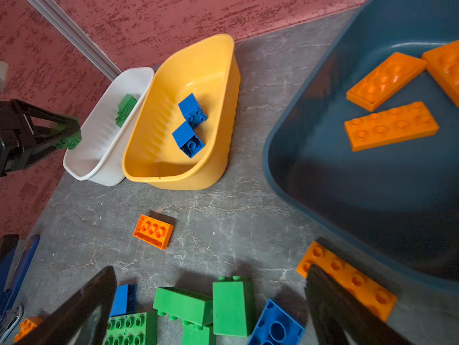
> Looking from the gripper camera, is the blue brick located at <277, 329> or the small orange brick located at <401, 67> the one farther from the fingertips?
The small orange brick
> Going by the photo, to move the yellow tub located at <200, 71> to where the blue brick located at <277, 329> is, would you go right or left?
Right
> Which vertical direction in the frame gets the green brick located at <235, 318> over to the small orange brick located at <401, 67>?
Up
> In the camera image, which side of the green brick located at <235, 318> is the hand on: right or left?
Left
